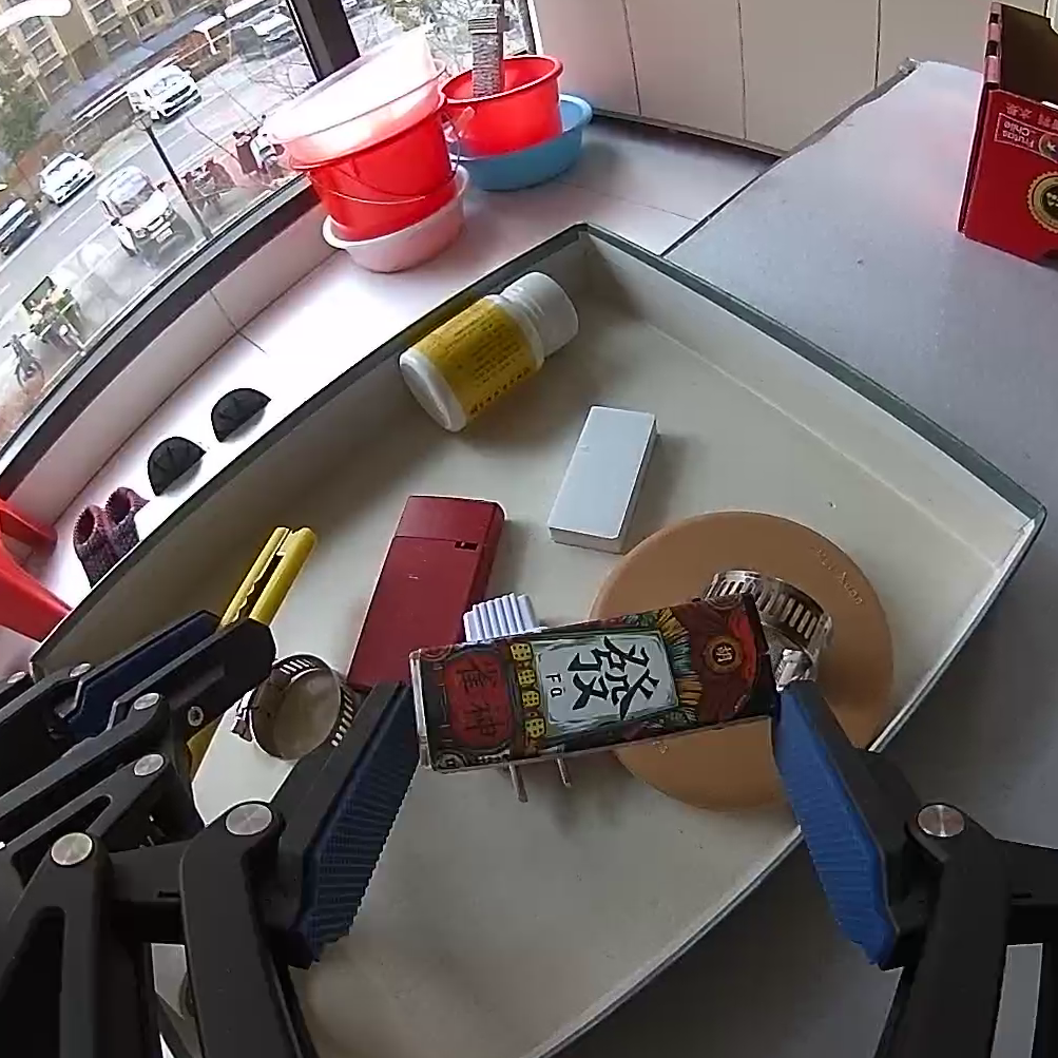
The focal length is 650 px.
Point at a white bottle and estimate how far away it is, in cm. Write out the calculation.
Location: (498, 341)
Endpoints: (463, 310), (519, 382)
Size in pixels = sqrt((519 - 463)^2 + (382 - 310)^2) = 91 px
True size: about 3.3 cm
Depth = focal length * true size / size in pixels = 650 * 3.3 / 91 = 23.6 cm
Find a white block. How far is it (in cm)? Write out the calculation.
Location: (610, 460)
Endpoints: (567, 467), (638, 487)
Size in pixels = sqrt((638 - 567)^2 + (487 - 467)^2) = 74 px
True size: about 2.4 cm
Depth = focal length * true size / size in pixels = 650 * 2.4 / 74 = 21.1 cm
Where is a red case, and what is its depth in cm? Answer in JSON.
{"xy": [434, 574], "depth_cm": 19.4}
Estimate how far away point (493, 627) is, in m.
0.177
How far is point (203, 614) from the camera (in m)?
0.162
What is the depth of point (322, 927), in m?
0.065
